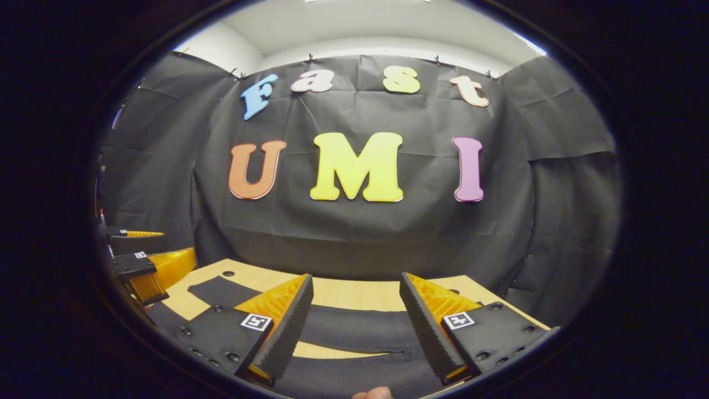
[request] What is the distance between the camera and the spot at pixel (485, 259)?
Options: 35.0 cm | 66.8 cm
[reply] 66.8 cm
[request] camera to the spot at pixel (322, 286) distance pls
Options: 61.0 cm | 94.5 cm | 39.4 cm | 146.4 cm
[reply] 61.0 cm
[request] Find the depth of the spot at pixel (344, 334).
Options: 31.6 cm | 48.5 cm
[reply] 31.6 cm
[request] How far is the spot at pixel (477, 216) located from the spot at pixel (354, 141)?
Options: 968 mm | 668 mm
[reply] 668 mm
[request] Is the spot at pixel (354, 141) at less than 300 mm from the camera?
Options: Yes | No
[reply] No
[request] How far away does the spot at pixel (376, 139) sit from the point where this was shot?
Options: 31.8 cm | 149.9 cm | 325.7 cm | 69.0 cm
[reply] 69.0 cm
